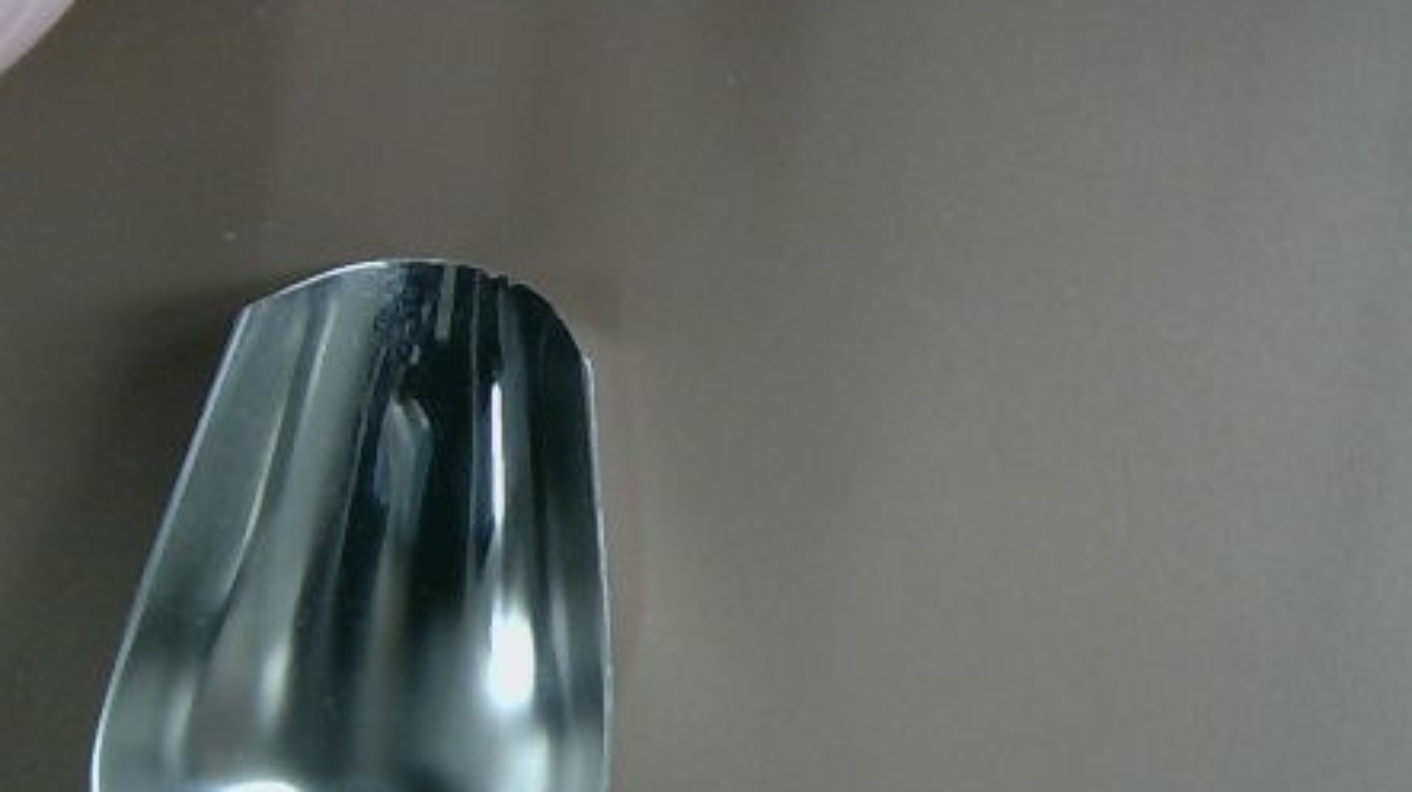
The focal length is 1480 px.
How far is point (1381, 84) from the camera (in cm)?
32.0
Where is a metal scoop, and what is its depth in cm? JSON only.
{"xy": [368, 601], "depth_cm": 29.3}
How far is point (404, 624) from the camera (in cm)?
29.4
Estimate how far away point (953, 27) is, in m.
0.313
